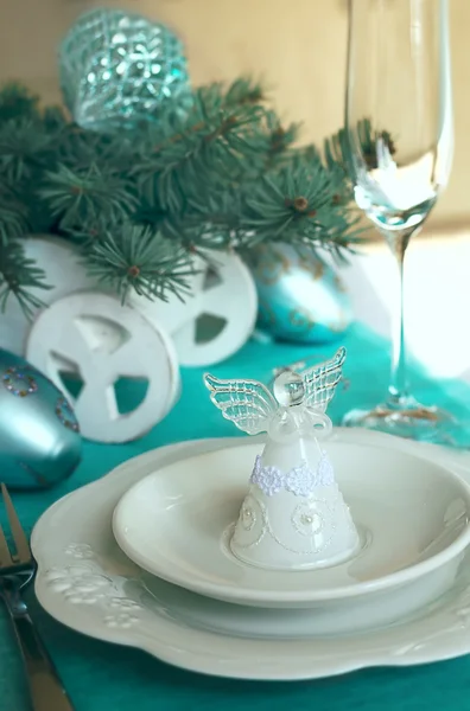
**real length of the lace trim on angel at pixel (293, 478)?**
~3.5 centimeters

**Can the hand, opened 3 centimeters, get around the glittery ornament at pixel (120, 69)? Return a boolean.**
False

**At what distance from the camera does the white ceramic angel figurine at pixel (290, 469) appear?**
~58.7 centimeters

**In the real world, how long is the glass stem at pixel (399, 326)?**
~10.1 centimeters

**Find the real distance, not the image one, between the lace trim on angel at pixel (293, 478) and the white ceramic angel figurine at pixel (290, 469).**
~0.4 centimeters

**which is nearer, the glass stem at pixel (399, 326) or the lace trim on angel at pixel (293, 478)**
The lace trim on angel

